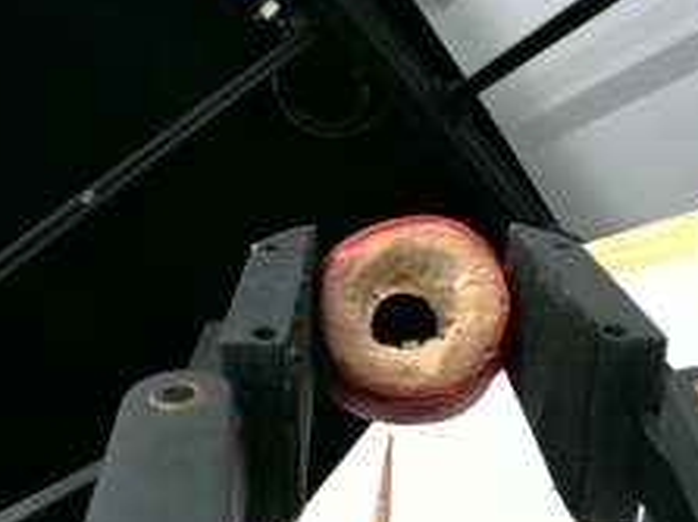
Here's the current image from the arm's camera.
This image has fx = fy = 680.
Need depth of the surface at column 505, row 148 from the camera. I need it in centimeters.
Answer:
The surface at column 505, row 148 sits about 149 cm away.
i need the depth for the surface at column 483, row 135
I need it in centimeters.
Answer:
I'd estimate 149 cm.
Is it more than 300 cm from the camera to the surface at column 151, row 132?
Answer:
Nope.
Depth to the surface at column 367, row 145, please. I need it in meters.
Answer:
Close to 1.54 m.
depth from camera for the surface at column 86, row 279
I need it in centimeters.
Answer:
Close to 121 cm.
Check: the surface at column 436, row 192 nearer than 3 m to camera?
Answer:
Yep.
